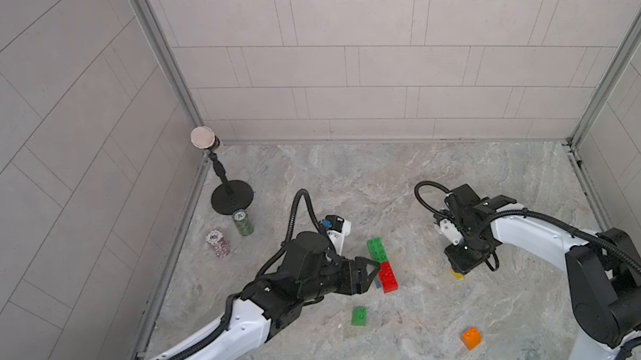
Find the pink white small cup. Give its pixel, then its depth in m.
(220, 246), 0.920 m
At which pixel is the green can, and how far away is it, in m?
(242, 219), 0.952 m
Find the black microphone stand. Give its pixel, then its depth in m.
(232, 198), 1.048 m
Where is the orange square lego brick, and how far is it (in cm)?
(472, 338), 82.3 cm
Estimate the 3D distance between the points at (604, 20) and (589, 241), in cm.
69.4
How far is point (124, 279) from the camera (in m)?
0.860
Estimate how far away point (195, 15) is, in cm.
93.7
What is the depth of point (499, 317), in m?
0.868
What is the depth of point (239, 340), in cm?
51.9
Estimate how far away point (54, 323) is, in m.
0.668
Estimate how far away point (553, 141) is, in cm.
121.5
